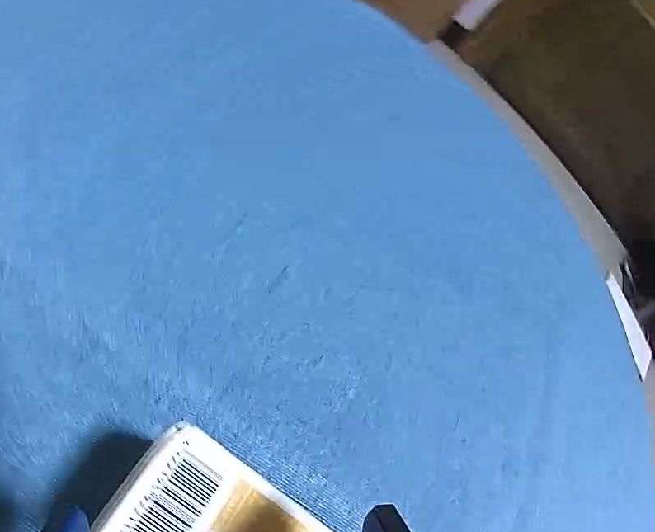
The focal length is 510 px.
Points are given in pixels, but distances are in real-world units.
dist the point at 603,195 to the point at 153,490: 103 in.
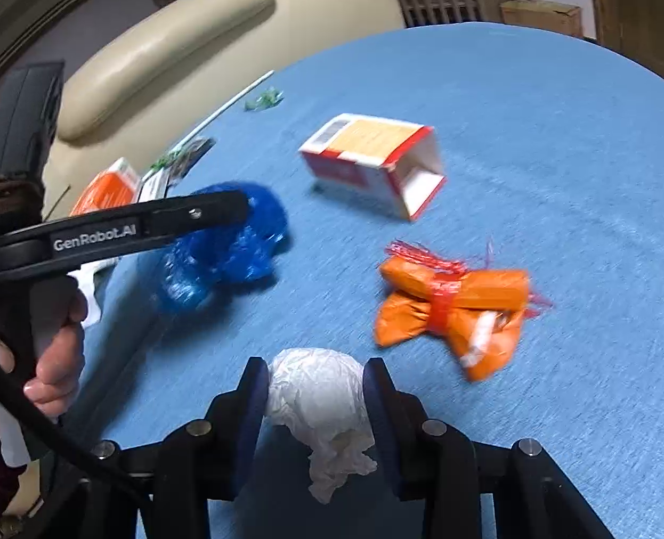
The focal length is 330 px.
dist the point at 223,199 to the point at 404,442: 5 in.
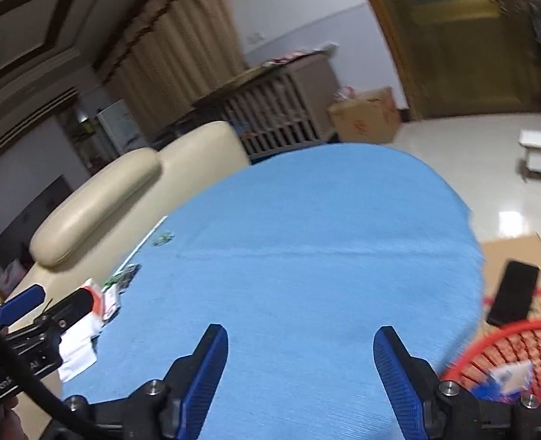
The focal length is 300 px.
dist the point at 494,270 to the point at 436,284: 10 in.
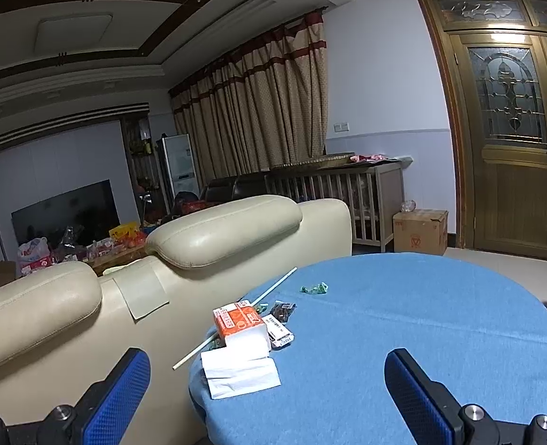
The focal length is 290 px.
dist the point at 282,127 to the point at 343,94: 34 in.
